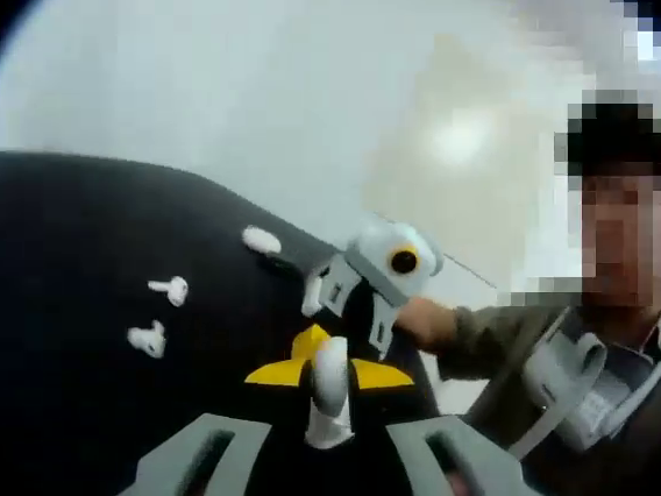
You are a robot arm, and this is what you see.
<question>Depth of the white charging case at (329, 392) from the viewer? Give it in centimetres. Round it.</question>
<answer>9 cm</answer>
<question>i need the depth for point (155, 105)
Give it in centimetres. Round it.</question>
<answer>41 cm</answer>
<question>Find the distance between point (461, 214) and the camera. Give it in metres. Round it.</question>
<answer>0.72 m</answer>
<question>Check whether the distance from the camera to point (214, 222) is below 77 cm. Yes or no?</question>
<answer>yes</answer>
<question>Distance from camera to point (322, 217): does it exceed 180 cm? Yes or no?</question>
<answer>no</answer>
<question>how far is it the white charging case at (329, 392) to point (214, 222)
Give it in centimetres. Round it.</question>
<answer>35 cm</answer>
